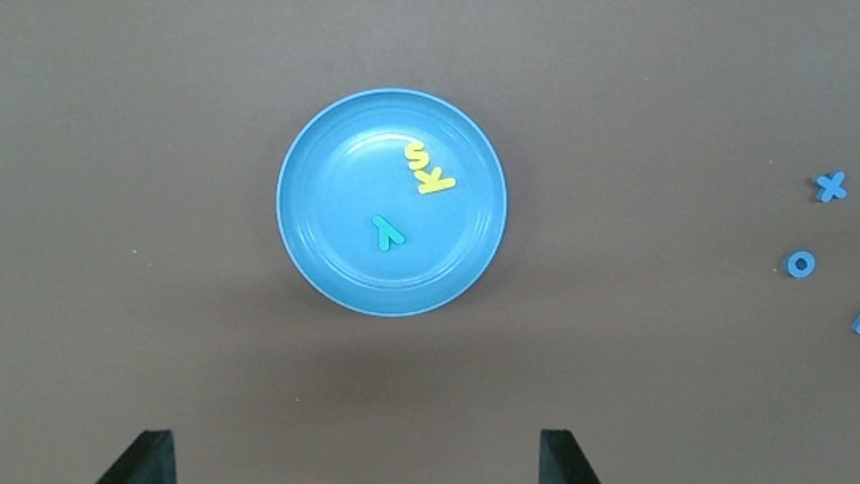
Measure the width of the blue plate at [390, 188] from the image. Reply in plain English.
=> Width-wise, the blue plate at [390, 188] comes in at 19.4 cm.
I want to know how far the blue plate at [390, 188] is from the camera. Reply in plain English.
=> Judging by eye, the blue plate at [390, 188] is 54.1 cm from the camera.
